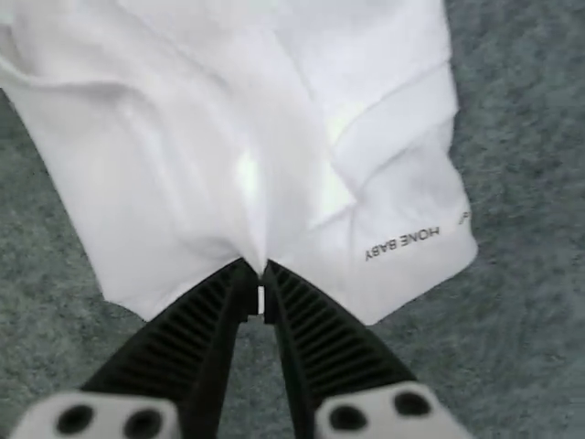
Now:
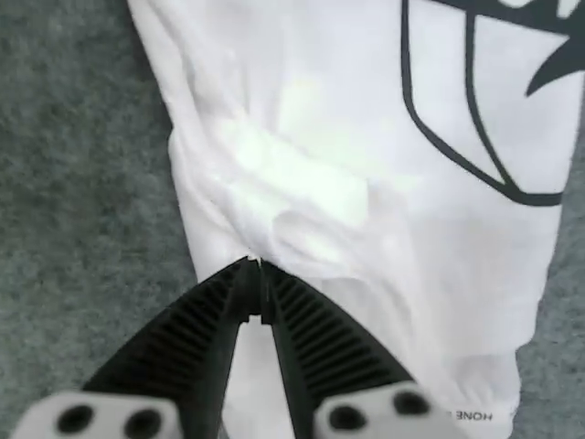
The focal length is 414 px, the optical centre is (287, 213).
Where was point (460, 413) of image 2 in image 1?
[404, 238]
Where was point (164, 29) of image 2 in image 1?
out of view
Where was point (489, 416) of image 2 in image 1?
[436, 230]
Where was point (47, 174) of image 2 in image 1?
out of view
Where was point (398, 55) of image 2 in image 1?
out of view
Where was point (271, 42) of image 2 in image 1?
out of view
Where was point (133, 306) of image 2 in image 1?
[28, 206]
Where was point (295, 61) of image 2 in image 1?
out of view
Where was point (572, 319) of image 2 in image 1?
[513, 102]
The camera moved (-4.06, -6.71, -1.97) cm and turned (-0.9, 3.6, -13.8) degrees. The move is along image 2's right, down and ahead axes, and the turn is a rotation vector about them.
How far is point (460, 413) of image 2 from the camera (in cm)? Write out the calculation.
In image 1: (404, 238)
Lens distortion: small
With the camera's turn undone = (404, 238) rotated by (0.9, -3.6, 13.8) degrees = (368, 255)
Disparity in y = 255 - 413 = -158 px
Pixels from centre = 255 - 213 = 42 px
Depth = (focal length × move down - pixels from centre × move ahead) / disparity = (414 × (-6.71) - 42 × (-1.97)) / (-158) = (-2777.94 - (-82.74)) / (-158) = -2695.2 / (-158) = 17.1 cm
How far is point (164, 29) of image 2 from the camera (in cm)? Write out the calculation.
In image 1: out of view, so can't triangulate
Estimated depth ≈ 12.2 cm
